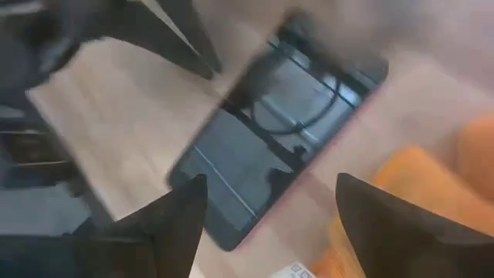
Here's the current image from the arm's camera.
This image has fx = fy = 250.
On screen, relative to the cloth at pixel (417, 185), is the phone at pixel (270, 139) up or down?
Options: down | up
up
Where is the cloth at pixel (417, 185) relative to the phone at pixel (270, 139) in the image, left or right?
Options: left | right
right
